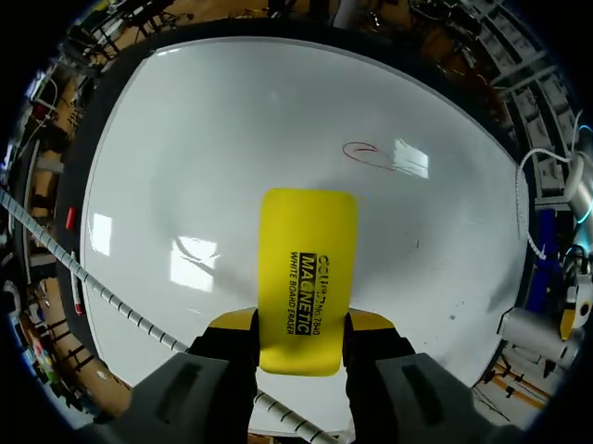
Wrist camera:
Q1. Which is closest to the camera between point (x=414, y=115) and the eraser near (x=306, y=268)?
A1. eraser near (x=306, y=268)

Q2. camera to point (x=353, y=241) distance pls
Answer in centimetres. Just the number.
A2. 9

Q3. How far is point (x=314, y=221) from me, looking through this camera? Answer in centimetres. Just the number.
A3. 9

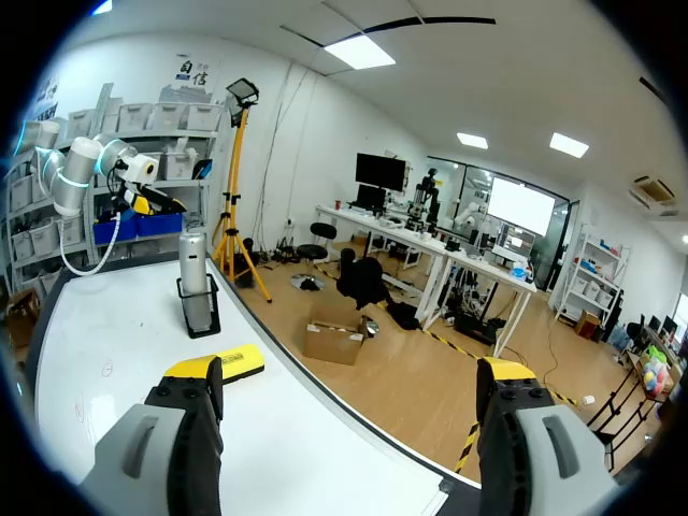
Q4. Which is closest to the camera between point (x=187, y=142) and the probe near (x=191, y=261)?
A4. probe near (x=191, y=261)

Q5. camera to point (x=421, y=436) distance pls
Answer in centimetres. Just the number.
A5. 90

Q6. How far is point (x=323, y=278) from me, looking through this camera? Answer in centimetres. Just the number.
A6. 257

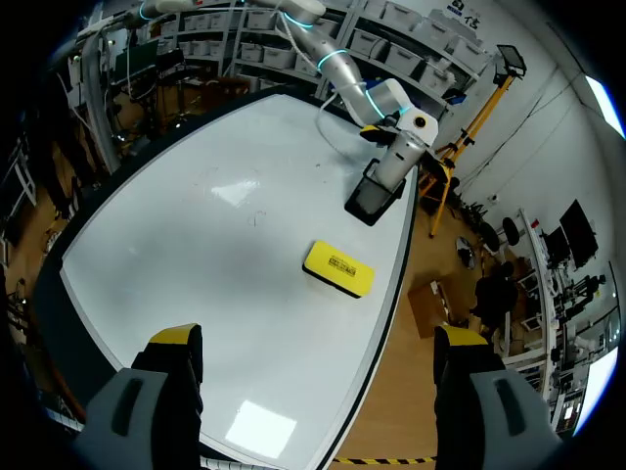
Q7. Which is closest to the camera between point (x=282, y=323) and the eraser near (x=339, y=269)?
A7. point (x=282, y=323)

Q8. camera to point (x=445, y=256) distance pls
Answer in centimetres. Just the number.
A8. 165

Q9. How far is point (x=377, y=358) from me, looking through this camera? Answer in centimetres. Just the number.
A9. 28

